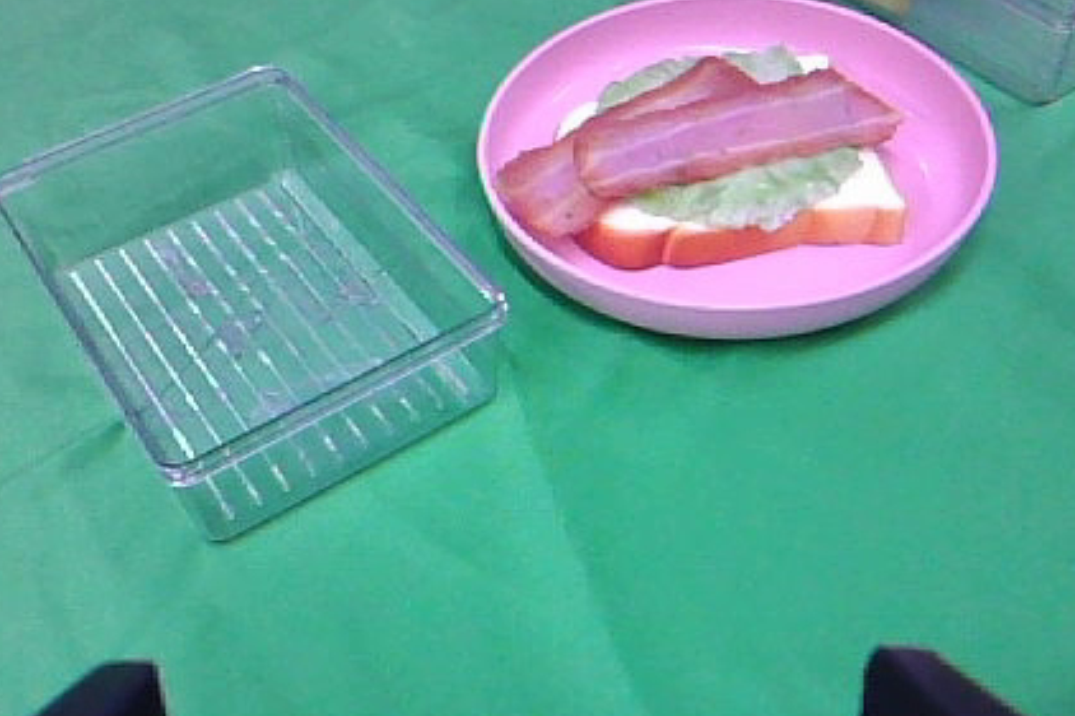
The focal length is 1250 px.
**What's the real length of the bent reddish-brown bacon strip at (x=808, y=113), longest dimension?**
13.3cm.

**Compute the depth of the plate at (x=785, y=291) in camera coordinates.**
50.1cm.

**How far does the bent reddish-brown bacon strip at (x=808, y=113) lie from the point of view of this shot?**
52.7cm.

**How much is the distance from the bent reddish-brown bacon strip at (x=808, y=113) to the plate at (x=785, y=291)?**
8.3cm.

